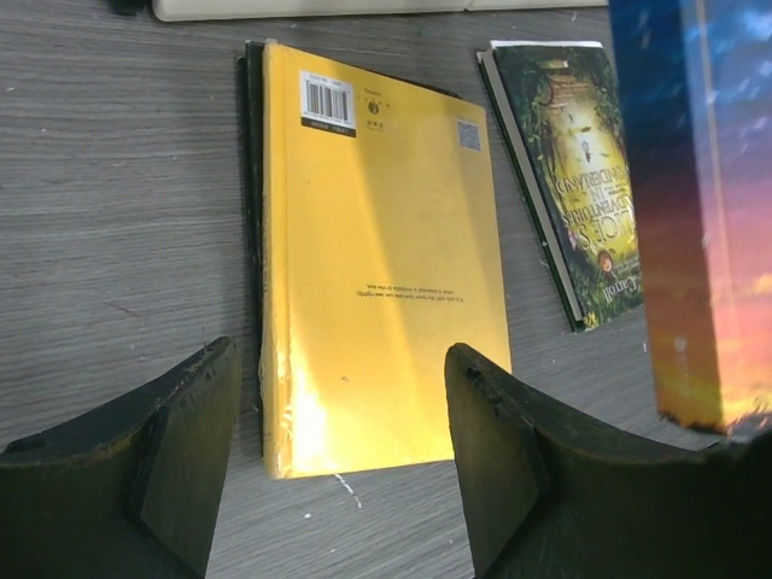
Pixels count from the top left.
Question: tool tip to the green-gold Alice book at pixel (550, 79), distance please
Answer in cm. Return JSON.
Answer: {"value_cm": 35.1}

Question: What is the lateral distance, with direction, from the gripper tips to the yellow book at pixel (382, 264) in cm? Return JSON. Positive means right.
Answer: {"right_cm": 2.0}

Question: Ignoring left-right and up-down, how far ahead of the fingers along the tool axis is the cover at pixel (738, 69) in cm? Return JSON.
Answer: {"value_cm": 5.9}

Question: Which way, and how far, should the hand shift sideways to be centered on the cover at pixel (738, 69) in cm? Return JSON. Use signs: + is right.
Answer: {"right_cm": 11.2}

